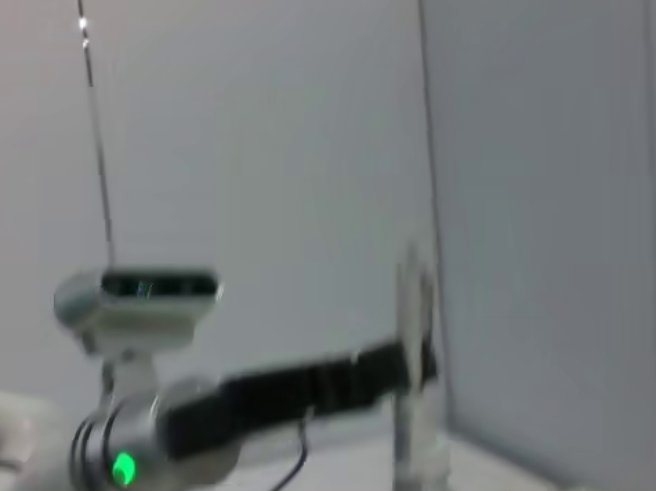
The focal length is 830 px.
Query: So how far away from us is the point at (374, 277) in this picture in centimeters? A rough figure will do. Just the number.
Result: 105
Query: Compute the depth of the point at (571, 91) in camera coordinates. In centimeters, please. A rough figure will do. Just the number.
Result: 79
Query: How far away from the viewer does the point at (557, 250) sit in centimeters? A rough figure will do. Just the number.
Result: 84
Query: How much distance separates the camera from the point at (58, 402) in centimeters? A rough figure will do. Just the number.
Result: 92
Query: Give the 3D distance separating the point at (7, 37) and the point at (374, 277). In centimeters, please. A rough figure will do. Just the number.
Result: 50
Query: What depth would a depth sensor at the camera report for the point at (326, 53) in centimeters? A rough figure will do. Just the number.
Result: 100
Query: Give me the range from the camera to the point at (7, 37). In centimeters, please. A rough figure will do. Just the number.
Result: 87
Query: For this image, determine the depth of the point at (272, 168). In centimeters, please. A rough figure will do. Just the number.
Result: 99
